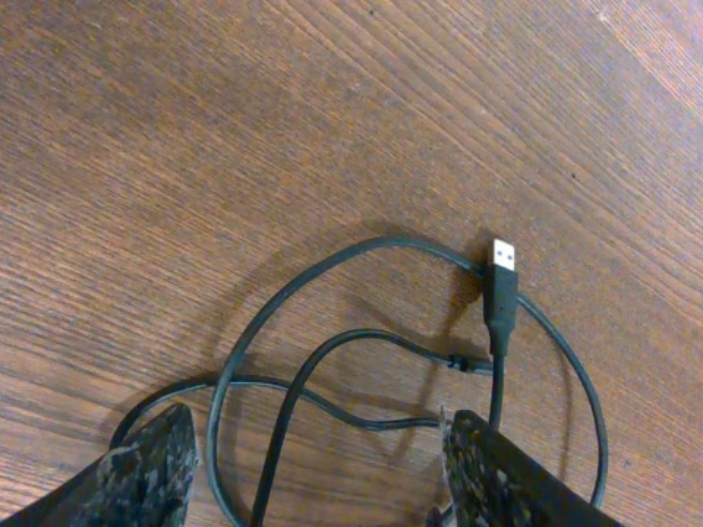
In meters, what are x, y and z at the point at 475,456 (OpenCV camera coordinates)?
(0.021, 0.033, 0.082)

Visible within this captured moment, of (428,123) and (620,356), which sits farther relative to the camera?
(620,356)

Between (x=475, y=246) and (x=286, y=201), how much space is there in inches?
3.45

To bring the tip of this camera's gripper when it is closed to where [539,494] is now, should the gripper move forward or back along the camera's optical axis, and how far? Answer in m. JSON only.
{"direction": "back", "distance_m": 0.031}

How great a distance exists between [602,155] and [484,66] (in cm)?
8.3

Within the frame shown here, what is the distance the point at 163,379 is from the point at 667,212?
27.3cm

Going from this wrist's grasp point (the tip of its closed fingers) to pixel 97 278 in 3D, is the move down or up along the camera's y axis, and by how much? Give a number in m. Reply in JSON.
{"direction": "up", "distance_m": 0.029}

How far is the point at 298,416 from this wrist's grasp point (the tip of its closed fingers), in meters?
0.084

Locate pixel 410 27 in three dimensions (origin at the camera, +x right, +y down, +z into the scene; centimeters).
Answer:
(2.5, -10.0, 20.1)

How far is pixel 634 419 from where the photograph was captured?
253 millimetres

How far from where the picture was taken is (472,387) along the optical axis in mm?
208

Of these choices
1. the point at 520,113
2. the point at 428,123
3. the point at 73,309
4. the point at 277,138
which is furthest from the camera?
the point at 520,113

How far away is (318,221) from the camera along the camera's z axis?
18.0 cm

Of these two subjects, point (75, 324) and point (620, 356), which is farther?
point (620, 356)

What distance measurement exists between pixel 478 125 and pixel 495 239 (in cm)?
5.2

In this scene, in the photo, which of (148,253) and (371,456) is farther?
(371,456)

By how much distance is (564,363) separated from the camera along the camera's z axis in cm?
23.2

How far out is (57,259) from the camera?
0.468 feet

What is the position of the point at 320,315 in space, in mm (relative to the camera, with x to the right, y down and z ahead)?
(-12, 20, 179)

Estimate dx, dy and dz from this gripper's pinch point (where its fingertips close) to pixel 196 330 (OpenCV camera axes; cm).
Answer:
(-4.8, -1.1, 6.5)

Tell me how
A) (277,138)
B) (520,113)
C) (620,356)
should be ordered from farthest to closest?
(620,356) → (520,113) → (277,138)

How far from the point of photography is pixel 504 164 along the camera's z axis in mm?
220

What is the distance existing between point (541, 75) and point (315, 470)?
206 millimetres

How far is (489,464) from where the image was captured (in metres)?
0.075

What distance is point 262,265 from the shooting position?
170 millimetres

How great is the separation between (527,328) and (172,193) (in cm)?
16.5

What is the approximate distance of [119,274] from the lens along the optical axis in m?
0.150
